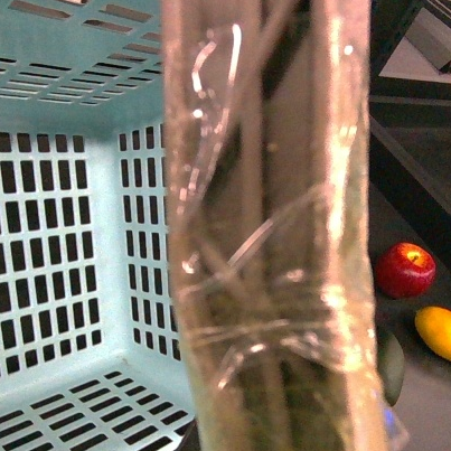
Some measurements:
What gripper opening do I need for the red apple at x=406, y=265? Report lengths in inches. Just the number. -> 3.4
